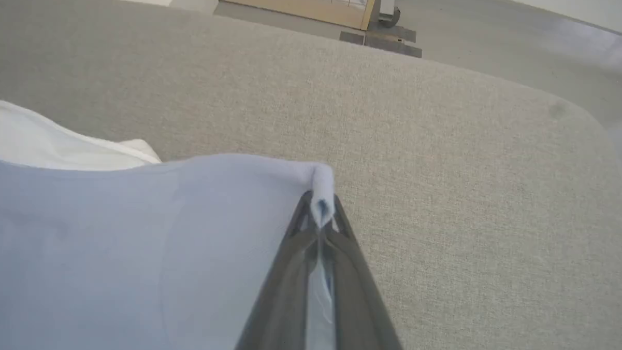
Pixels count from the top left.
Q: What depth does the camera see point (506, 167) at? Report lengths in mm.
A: Approximately 250 mm.
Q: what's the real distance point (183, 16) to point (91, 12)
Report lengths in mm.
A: Approximately 108 mm.
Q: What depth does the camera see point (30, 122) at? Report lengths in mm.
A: Approximately 199 mm.
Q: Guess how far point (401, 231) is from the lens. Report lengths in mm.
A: Approximately 217 mm.
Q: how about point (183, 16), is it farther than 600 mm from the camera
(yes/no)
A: No.
